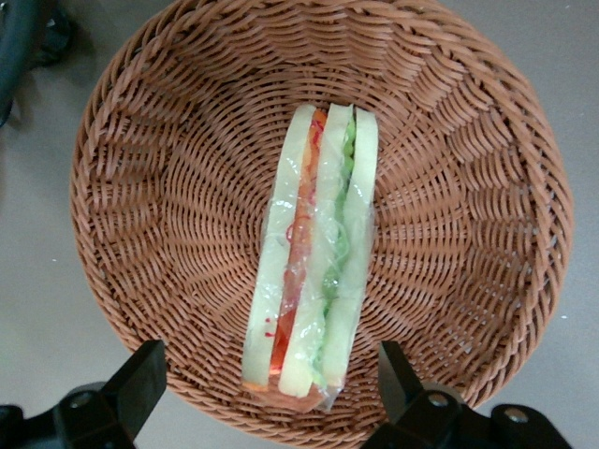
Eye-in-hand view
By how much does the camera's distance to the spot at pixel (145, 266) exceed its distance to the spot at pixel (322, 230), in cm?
9.3 centimeters.
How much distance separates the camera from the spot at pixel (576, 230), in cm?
22.9 centimeters.
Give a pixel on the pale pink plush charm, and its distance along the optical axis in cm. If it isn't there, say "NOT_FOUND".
NOT_FOUND
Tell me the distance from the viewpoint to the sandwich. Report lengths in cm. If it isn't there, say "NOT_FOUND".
17.1 centimeters.
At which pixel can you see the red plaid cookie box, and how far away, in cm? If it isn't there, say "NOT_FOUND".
NOT_FOUND
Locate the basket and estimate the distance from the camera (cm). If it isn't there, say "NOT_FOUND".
(122, 186), 24.3 centimeters
